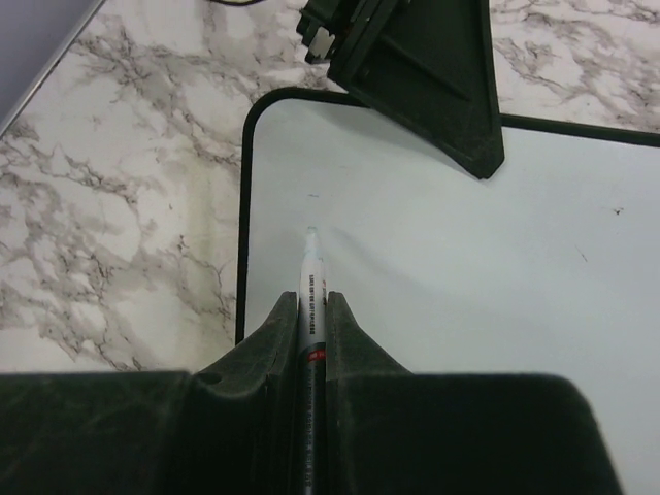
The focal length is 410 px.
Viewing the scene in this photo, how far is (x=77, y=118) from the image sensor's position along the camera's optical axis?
42.9cm

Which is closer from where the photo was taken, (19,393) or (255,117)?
(19,393)

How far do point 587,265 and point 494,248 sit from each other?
4.4 centimetres

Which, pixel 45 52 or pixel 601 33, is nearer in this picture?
pixel 601 33

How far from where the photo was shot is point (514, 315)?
206 millimetres

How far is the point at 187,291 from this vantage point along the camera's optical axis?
1.222 feet

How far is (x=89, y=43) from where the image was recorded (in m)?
0.449

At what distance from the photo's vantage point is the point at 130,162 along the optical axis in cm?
41.0

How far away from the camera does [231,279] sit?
1.212ft

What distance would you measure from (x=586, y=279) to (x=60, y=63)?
54.6 centimetres

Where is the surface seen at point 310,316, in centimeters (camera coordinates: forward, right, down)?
(12.7, -0.7, 2.1)

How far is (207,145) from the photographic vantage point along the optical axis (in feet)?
1.322

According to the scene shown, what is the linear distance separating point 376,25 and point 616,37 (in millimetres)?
358

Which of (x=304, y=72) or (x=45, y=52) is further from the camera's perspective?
(x=45, y=52)

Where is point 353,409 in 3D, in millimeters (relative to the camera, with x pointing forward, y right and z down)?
(38, 2, 15)

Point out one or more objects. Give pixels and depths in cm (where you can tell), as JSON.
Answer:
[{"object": "board", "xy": [464, 267], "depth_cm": 20.4}, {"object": "white marker", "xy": [310, 277]}]

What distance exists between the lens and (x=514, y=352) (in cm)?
21.1

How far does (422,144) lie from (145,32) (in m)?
0.403
